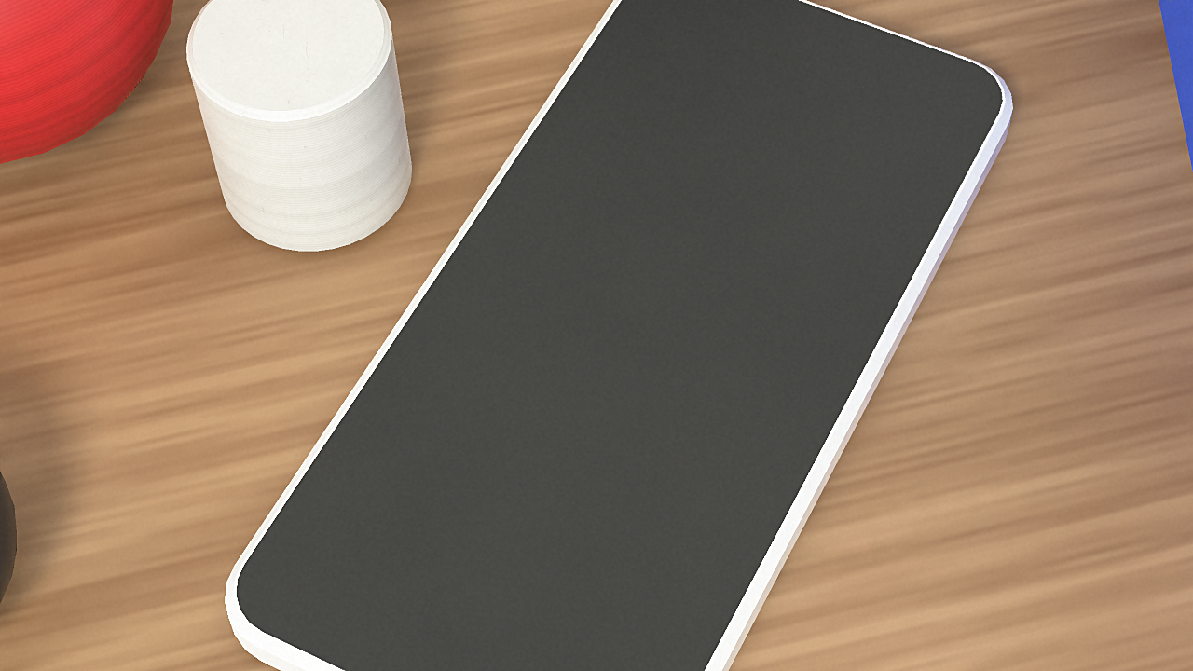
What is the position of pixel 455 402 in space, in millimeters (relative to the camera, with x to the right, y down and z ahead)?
(-23, 11, 358)

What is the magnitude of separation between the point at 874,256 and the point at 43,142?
14.0cm

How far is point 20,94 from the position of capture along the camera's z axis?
1.186 ft

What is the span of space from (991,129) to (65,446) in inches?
6.51

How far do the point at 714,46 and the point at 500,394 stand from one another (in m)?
0.081

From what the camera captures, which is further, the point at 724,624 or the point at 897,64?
the point at 897,64

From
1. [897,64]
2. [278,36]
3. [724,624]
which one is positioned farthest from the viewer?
[897,64]

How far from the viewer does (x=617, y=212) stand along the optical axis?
1.242ft

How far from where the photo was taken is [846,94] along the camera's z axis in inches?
15.42

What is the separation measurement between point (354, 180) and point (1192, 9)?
0.147 meters

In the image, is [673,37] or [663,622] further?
[673,37]

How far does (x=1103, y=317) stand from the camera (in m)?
0.374

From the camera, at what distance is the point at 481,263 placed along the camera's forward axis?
373mm

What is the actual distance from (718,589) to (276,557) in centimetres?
6.8

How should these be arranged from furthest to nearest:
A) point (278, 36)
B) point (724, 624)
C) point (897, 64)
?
point (897, 64) → point (278, 36) → point (724, 624)

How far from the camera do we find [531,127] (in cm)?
39.0

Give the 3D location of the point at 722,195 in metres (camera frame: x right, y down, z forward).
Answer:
(0.021, -0.024, 0.380)

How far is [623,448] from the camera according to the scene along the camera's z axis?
353 millimetres

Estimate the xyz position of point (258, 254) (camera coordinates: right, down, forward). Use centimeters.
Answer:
(-5.8, -1.4, 38.6)

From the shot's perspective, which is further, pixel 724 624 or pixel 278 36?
pixel 278 36

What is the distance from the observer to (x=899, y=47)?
39.7cm

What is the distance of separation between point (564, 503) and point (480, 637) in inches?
1.02

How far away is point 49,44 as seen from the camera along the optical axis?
358mm
